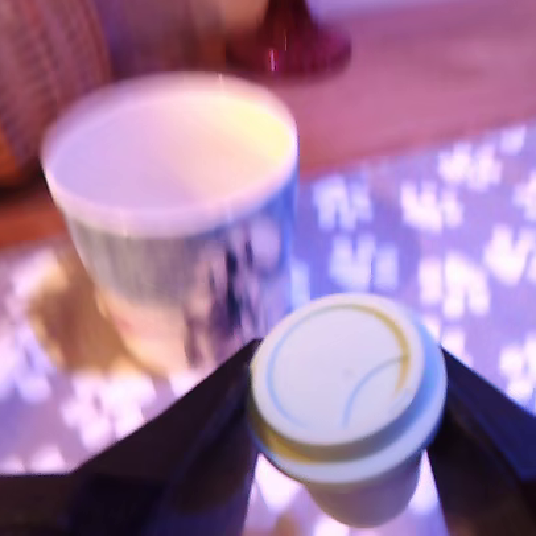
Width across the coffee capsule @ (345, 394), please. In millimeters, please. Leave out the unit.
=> 33
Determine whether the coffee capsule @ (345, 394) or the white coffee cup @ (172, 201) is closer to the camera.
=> coffee capsule
